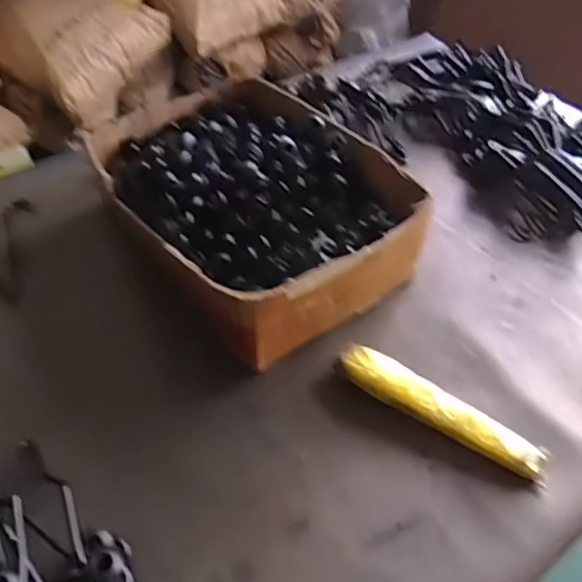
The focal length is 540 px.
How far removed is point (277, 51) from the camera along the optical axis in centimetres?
215.9

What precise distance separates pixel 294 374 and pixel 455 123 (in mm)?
607

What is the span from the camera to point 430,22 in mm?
2234

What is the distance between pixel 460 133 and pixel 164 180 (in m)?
0.58

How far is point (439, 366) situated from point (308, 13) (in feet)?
6.00

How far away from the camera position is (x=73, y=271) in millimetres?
756

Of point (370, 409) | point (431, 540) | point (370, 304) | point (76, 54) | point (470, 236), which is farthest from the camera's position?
point (76, 54)

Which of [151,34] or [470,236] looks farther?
[151,34]

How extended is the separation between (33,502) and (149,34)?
170.4 cm

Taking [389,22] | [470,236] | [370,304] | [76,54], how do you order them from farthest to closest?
[389,22]
[76,54]
[470,236]
[370,304]

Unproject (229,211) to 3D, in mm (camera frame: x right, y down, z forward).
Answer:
(-77, -99, 674)

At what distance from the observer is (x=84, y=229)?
78.6 centimetres

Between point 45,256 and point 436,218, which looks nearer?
point 45,256

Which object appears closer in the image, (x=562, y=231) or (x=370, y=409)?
(x=370, y=409)

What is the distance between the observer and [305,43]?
7.087 feet

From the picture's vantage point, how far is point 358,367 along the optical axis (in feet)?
2.02

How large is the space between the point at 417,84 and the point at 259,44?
123.1 cm

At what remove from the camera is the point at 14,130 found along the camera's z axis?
1711mm

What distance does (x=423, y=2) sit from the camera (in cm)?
221.7

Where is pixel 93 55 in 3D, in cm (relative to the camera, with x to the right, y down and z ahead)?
(-61.6, -73.4, 169.7)

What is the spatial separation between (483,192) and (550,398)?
0.41 meters

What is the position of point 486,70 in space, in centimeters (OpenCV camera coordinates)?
(37.8, -42.7, 106.4)

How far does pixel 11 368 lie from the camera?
0.67 meters
